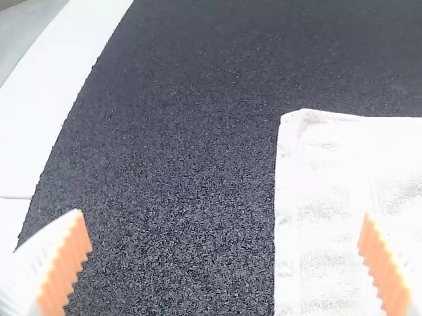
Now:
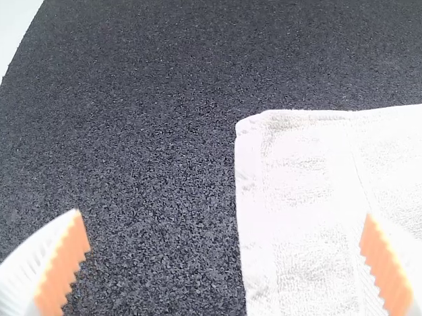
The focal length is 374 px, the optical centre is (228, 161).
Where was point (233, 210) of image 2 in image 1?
[273, 170]
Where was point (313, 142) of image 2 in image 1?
[334, 133]
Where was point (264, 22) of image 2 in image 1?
[309, 52]
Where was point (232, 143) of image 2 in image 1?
[277, 128]
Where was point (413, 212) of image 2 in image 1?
[401, 186]
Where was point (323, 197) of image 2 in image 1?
[336, 168]
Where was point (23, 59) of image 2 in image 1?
[112, 55]
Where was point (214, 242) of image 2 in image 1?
[257, 187]
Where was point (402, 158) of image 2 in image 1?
[397, 151]
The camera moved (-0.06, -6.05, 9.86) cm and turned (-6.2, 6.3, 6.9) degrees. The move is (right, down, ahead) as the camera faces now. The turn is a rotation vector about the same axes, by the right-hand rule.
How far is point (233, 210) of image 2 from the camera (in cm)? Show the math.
In image 1: (273, 170)
Lens distortion: small
With the camera's turn undone = (273, 170) rotated by (6.2, -6.3, -6.9) degrees = (230, 127)
Shift in y = 127 - 210 = -83 px
Pixels from centre = 127 - 161 = -34 px
Depth = (focal length * move down - pixels from centre * move ahead) / shift = (374 * (-6.05) - (-34) * 9.86) / (-83) = (-2262.7 - (-335.24)) / (-83) = -1927.46 / (-83) = 23.2 cm
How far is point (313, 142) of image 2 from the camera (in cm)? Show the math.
In image 1: (334, 133)
Lens distortion: too large to triangulate
Depth by eye ~ 24.9 cm
